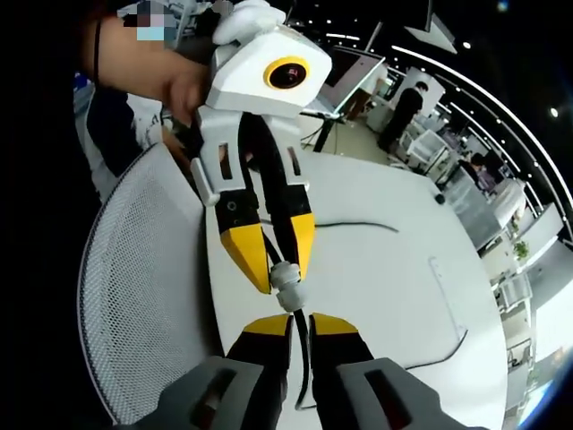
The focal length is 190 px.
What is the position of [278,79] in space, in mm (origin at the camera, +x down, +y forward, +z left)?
(-80, 84, 9)

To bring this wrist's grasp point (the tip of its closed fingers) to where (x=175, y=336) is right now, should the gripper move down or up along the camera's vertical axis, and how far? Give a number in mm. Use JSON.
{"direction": "down", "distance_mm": 87}

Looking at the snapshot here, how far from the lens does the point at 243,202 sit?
0.351 ft

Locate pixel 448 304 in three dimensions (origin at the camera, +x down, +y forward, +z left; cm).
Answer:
(24.2, 38.6, -45.6)

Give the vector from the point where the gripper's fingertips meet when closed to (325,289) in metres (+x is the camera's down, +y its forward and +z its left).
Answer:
(0.058, 0.195, -0.051)

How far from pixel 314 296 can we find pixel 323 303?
20mm

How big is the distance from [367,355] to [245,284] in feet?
0.835

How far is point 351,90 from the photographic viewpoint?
0.417 m

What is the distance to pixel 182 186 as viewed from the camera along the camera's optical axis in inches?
11.23

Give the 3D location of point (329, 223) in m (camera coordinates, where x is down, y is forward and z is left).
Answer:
(0.002, 0.420, -0.077)

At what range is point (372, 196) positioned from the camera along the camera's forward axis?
55.1 cm

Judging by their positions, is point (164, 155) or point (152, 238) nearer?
point (152, 238)

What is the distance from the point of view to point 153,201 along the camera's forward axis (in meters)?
0.211

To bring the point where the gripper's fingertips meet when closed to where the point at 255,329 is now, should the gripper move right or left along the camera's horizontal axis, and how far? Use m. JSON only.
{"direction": "left", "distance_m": 0.023}

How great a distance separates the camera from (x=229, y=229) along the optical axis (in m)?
0.103

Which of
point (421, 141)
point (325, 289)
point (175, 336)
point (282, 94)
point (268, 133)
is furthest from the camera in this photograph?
point (421, 141)

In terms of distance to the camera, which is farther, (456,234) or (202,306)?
(456,234)

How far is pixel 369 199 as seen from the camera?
0.535m

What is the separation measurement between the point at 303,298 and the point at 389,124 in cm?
364.6

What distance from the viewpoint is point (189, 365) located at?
0.543 ft

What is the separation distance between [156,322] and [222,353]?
11.1 centimetres

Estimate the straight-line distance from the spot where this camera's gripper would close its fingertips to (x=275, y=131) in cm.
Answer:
13.3

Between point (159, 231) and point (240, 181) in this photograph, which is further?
point (159, 231)

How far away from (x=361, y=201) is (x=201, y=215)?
411 mm

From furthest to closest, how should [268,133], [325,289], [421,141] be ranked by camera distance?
[421,141]
[325,289]
[268,133]

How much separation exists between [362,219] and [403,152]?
2.988 meters

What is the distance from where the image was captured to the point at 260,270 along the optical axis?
4.43 inches
